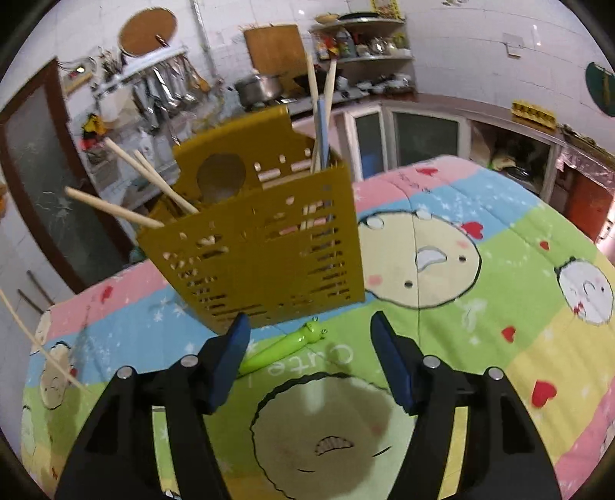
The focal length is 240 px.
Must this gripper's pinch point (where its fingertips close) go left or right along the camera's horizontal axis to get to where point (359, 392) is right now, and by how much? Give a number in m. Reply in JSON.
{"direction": "right", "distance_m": 0.036}

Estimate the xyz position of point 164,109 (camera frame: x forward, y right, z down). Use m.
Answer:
(0.921, -0.770, -0.763)

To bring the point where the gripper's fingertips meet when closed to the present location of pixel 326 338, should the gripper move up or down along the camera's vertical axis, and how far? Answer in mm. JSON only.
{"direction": "down", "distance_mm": 36}

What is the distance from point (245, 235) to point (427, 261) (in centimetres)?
17.3

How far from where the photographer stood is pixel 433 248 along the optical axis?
8.82 inches

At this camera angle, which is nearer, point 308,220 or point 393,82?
point 308,220

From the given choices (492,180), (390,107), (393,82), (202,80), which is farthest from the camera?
(393,82)

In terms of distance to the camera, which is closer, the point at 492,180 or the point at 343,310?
the point at 343,310

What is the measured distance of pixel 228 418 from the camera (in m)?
0.145

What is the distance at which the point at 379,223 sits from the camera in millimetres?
272

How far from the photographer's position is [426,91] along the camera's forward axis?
1.367 m

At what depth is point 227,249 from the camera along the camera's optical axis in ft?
0.506

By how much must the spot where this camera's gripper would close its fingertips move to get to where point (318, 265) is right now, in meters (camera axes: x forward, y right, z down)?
(0.048, 0.007, -0.027)

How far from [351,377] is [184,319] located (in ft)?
0.618

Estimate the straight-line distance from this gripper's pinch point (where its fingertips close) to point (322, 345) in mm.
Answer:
70

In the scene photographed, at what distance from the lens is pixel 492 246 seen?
0.201m

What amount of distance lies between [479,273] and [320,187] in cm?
17.5

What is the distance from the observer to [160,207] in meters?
0.170

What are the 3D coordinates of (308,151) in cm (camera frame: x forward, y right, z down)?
(19.3, 0.0, -8.8)

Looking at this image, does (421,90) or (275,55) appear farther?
(421,90)

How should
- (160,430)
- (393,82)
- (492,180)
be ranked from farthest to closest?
(393,82) → (492,180) → (160,430)

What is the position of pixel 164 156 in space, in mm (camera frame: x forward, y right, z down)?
(1146, -864, -578)

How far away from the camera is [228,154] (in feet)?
0.599

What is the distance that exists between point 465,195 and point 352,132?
1.113m

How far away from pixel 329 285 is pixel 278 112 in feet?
0.490

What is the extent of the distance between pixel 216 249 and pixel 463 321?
20.0 cm

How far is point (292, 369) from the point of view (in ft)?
0.570
